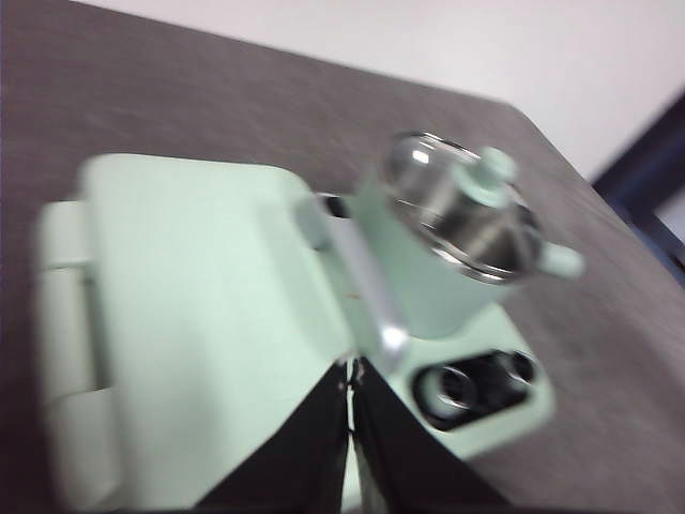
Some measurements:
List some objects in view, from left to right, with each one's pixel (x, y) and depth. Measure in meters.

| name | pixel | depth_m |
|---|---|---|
| mint green toy stove | [186, 308] | 0.279 |
| mint green toy pot | [395, 259] | 0.354 |

